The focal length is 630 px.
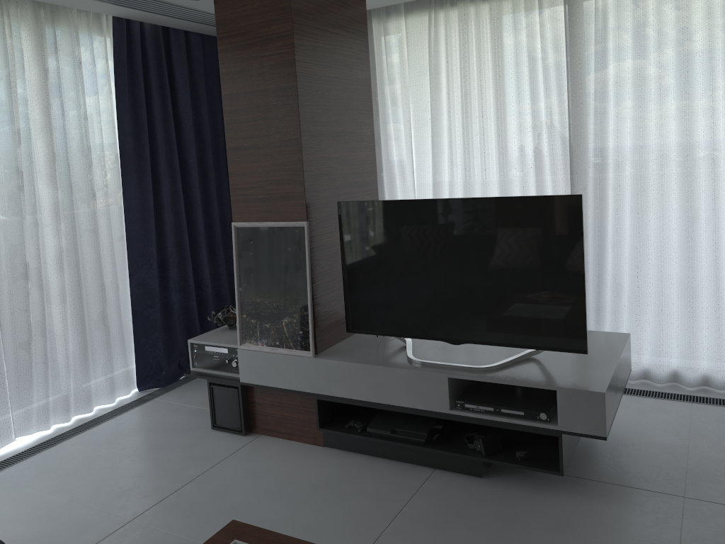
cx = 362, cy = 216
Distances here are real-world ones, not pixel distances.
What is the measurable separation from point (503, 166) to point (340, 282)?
1.44 m

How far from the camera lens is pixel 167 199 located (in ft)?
15.0

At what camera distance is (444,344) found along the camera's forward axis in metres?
3.29

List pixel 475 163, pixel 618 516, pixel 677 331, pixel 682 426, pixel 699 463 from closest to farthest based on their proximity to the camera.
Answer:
pixel 618 516 < pixel 699 463 < pixel 682 426 < pixel 677 331 < pixel 475 163

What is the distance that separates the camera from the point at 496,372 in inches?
111

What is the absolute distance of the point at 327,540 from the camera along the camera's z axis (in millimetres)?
2493

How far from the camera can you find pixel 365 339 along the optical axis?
137 inches

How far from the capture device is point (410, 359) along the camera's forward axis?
10.0ft

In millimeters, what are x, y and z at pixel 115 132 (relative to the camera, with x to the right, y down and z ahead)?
(-1649, -561, 4179)

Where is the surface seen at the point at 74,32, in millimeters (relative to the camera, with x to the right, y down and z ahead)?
(-1801, -1146, 3913)

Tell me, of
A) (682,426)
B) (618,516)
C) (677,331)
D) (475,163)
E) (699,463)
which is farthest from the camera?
(475,163)

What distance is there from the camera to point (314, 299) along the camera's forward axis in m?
3.25

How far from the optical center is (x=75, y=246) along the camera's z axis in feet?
12.8

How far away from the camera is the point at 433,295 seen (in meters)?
3.07

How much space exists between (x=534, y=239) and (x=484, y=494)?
1146mm

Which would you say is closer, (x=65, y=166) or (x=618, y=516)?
(x=618, y=516)

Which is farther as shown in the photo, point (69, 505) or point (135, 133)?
point (135, 133)

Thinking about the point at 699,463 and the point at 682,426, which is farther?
the point at 682,426

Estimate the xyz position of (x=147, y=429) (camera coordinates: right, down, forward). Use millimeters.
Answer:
(-1269, 1260, 3695)

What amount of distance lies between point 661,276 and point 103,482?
10.8 feet

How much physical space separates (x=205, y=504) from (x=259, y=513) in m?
0.28

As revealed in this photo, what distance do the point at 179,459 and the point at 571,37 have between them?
10.9 feet

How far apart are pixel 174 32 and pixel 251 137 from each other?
1.83 m
